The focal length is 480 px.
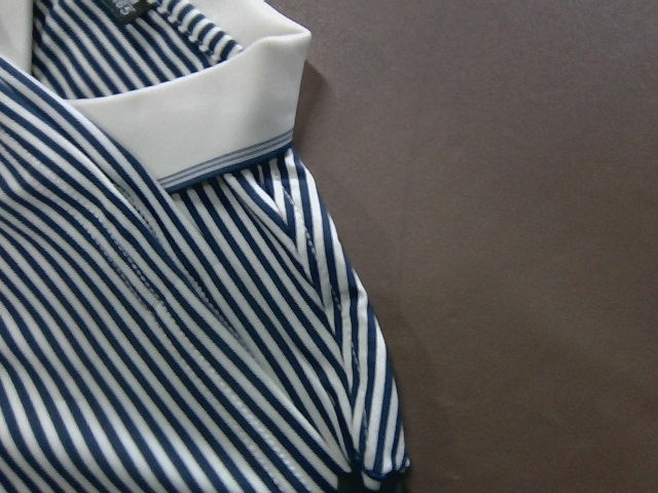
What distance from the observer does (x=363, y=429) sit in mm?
150

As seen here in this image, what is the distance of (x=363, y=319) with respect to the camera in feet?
0.52

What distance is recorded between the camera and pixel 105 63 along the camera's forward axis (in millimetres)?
193

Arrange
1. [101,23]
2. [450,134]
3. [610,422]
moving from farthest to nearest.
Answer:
[101,23] → [450,134] → [610,422]

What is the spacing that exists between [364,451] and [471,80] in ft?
0.43

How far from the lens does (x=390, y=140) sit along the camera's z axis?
0.560 feet

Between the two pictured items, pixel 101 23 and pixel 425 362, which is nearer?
pixel 425 362

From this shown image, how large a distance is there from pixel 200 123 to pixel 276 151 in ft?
0.09

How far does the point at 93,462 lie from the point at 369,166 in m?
0.14

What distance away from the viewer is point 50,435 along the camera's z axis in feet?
0.52

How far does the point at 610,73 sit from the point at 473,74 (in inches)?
1.78

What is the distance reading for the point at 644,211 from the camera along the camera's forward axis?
15.3cm

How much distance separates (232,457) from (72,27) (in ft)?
0.60

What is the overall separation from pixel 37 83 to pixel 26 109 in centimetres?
1.2

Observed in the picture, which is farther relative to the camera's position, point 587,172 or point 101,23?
point 101,23

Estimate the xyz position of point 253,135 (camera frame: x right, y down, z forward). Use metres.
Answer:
(-0.027, -0.038, 0.166)

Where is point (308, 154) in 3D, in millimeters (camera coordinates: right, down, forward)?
(-8, -33, 175)

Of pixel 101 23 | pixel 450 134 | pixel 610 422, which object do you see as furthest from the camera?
pixel 101 23

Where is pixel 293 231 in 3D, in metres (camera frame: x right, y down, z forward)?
(-0.013, -0.005, 0.166)

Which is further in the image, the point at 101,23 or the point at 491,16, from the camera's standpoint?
the point at 101,23

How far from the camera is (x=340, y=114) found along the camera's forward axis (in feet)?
0.58

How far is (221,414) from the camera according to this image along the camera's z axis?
15.9 cm

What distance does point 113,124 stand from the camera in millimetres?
180
